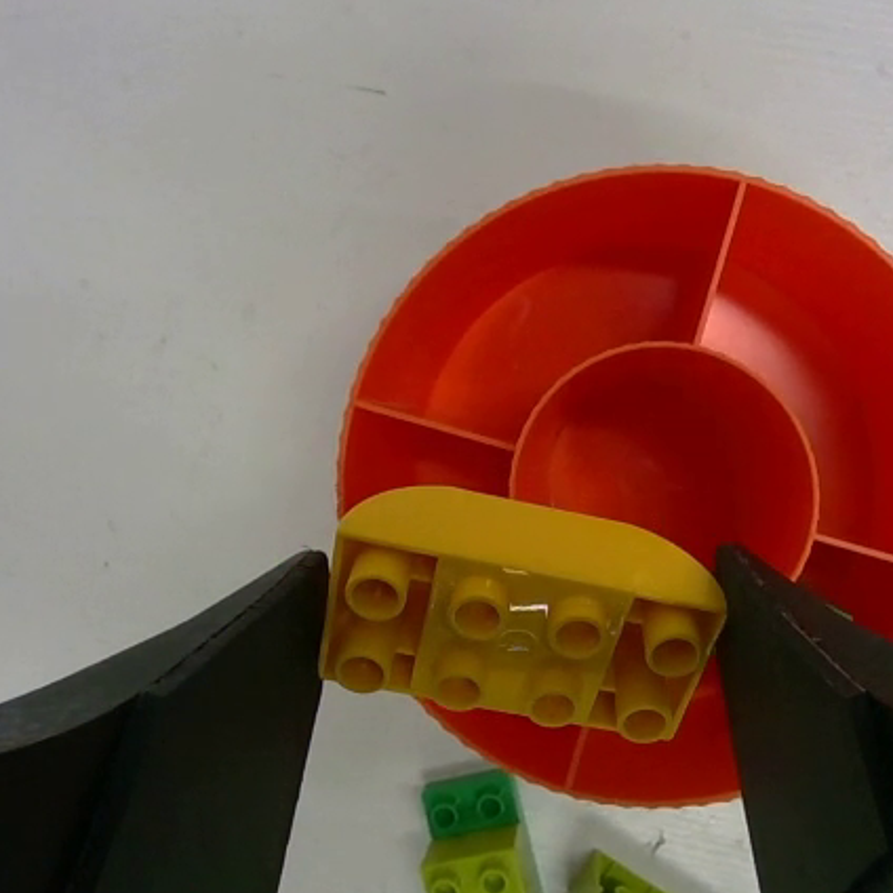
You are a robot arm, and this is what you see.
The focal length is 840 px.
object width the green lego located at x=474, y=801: 0.7 in
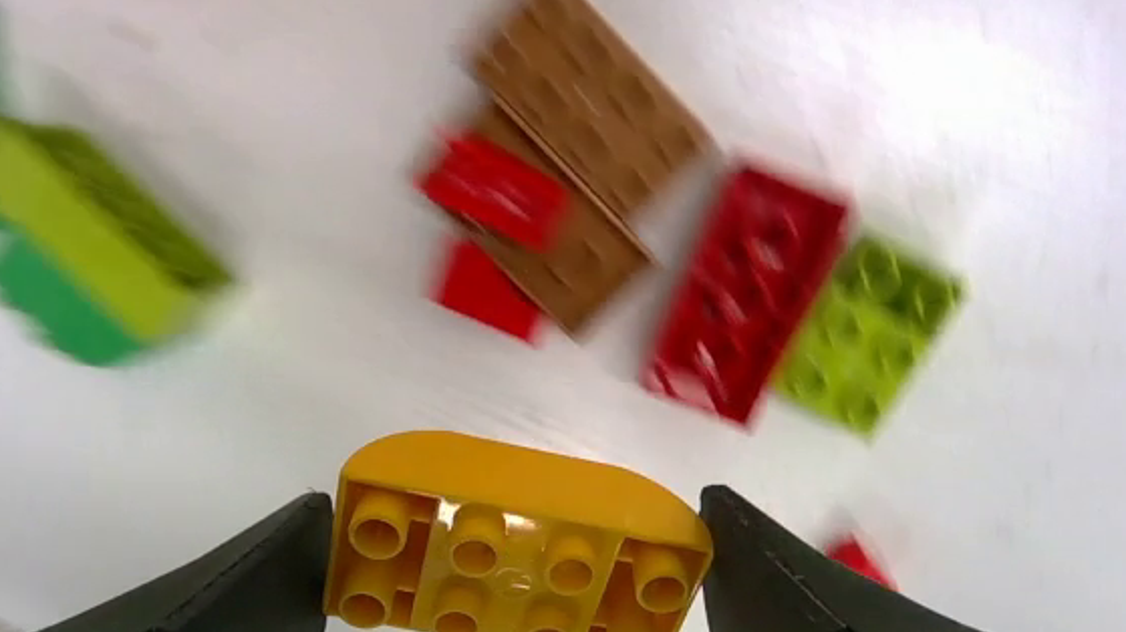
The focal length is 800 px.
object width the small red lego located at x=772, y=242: 1.2 in
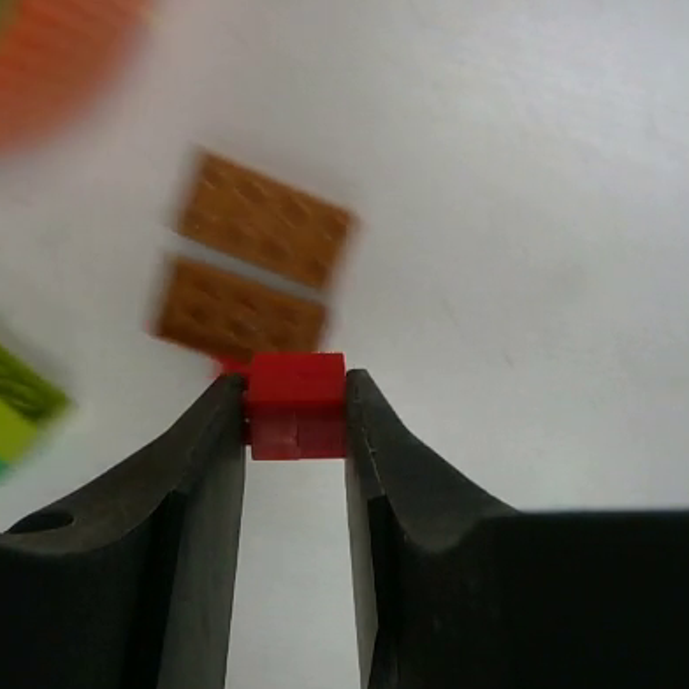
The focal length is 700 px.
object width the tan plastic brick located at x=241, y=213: 1.2 in
